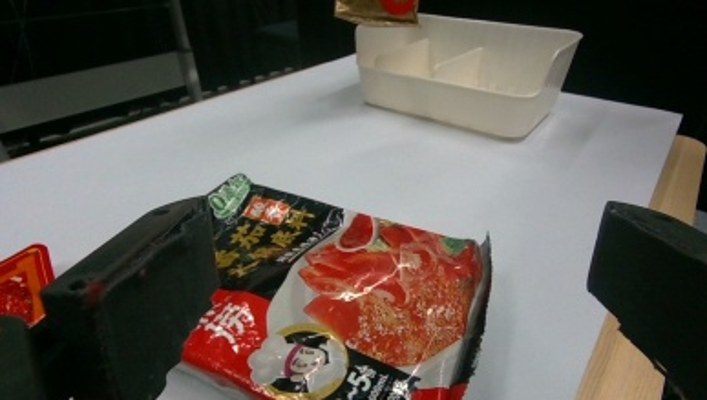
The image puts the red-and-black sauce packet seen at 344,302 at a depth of 19.4 cm.
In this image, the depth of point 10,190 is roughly 35.2 cm.
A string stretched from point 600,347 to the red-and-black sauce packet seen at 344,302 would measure 14.1 cm.
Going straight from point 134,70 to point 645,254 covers 195.3 cm.
